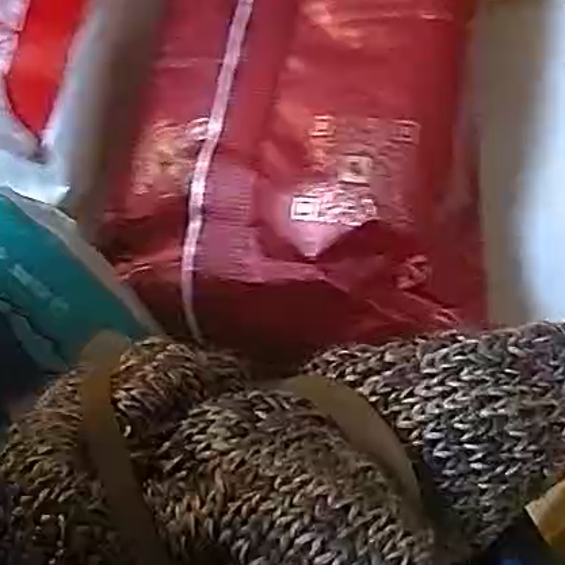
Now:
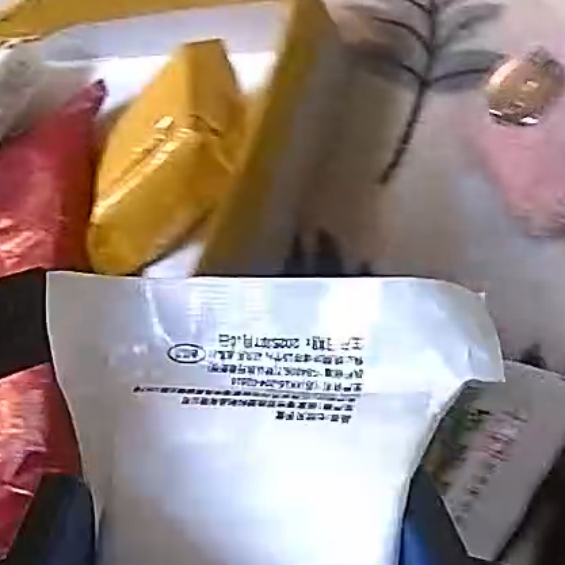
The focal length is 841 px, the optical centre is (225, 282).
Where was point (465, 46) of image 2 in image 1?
out of view
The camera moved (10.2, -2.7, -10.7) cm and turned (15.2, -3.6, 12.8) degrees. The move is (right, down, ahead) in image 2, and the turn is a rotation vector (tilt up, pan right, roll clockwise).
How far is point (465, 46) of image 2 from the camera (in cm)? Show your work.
Same point in image 1: out of view, so can't triangulate
Estimated depth ≈ 25.7 cm
